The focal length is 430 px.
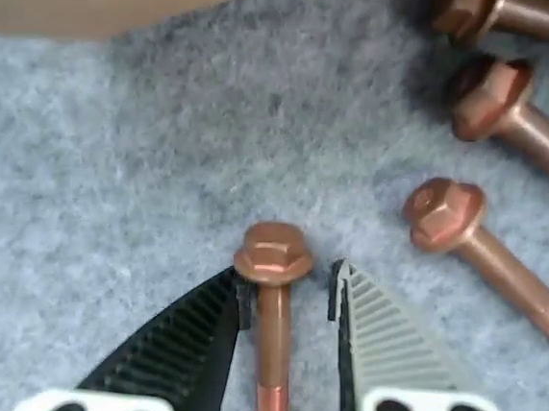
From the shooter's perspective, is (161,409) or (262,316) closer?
(161,409)

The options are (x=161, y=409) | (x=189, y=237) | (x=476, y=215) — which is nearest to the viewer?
(x=161, y=409)

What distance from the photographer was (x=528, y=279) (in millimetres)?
105

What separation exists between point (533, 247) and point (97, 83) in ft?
0.389

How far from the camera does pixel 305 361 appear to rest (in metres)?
0.128

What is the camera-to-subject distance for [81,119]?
0.108 metres

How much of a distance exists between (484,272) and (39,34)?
0.105 meters

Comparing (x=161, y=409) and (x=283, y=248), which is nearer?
(x=161, y=409)

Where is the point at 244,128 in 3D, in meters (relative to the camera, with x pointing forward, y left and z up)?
(0.107, 0.007, 0.019)

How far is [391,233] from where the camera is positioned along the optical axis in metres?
0.115

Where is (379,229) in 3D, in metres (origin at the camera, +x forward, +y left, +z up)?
(0.115, -0.028, -0.006)

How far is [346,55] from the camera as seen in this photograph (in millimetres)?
102

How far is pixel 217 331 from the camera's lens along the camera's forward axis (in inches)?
3.88

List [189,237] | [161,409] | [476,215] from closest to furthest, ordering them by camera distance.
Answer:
[161,409], [476,215], [189,237]

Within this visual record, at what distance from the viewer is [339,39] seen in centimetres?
10.1

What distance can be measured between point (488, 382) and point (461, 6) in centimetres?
10.5

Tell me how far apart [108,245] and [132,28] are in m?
0.056

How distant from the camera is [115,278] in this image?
12.1 centimetres

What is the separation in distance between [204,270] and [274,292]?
2.2cm

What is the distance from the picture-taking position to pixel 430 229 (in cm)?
10.0

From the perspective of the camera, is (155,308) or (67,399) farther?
(155,308)

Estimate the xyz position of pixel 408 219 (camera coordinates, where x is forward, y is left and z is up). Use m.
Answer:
(0.106, -0.033, -0.003)

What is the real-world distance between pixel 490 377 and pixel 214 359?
0.280 feet
